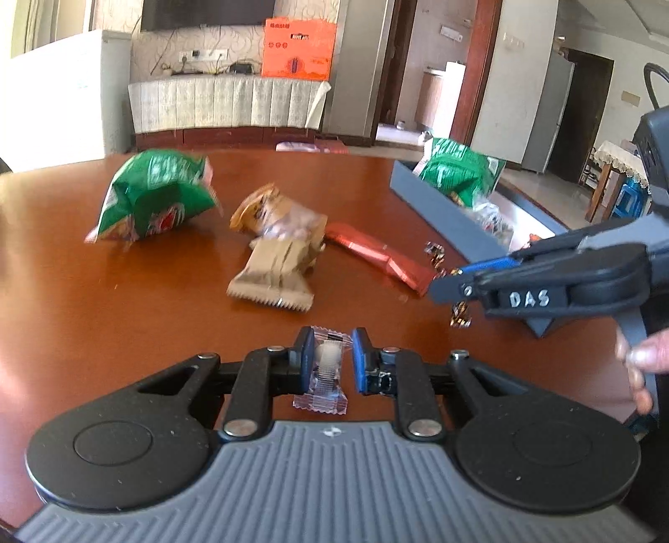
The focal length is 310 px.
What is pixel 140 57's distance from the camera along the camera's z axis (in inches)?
62.47

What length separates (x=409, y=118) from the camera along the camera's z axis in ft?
12.14

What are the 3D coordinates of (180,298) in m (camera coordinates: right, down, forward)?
(-0.115, 0.030, 0.215)

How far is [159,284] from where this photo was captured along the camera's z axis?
222 mm

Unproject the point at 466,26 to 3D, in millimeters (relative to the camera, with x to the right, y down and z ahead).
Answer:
(1748, -3073, 2954)

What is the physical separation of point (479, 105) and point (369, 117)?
3.784 feet

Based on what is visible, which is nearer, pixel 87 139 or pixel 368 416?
pixel 368 416

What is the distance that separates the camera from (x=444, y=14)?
9.319ft

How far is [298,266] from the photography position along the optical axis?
22.2cm

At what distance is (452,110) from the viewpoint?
2949 mm

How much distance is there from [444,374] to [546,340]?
0.679ft

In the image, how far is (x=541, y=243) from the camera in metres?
0.19

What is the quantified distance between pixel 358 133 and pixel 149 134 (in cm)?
157.9

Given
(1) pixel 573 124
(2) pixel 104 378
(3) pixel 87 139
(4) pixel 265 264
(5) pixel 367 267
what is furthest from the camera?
(1) pixel 573 124

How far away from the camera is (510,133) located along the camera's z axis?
8.890 feet

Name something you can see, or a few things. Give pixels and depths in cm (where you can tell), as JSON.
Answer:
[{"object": "clear wrapper", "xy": [324, 368]}, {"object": "brown table", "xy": [126, 318], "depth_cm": 18.9}]

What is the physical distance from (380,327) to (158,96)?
196.8 cm
